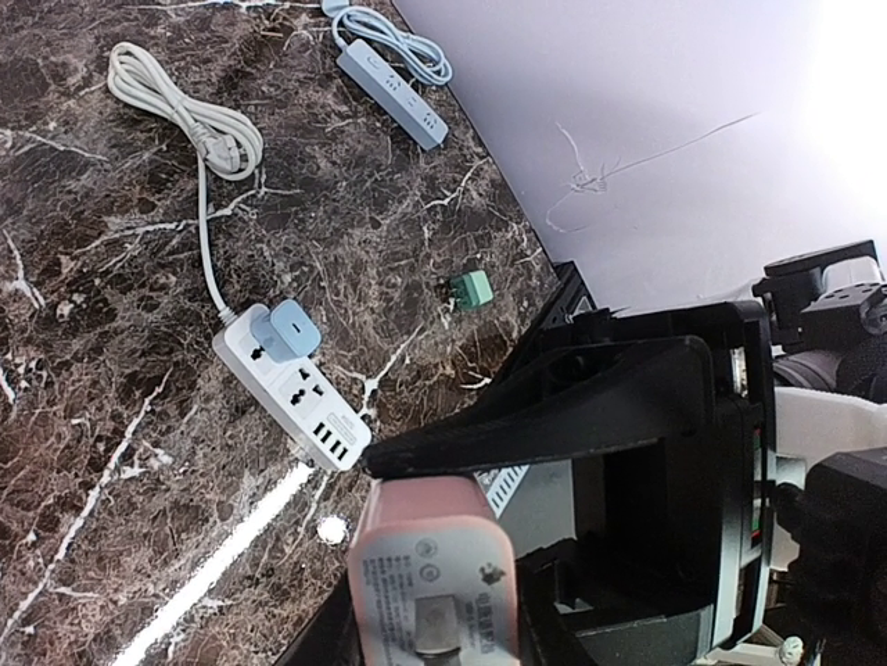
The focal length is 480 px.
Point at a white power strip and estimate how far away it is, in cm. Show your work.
Position in the image: (291, 389)
Edge pixels: (269, 413), (319, 370)
Span in the image = sqrt((319 - 269)^2 + (413 - 370)^2) = 66 px
True span ≈ 5.5 cm
Distance from the camera = focal length * true span / span in the image = 480 * 5.5 / 66 = 40.0 cm
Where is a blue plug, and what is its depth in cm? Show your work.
Position in the image: (287, 333)
Edge pixels: (271, 312), (303, 357)
Span in the image = sqrt((303 - 271)^2 + (357 - 312)^2) = 55 px
True span ≈ 4.1 cm
Distance from the camera = focal length * true span / span in the image = 480 * 4.1 / 55 = 35.8 cm
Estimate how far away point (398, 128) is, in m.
0.57
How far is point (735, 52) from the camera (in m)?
0.48
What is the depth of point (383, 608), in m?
0.07
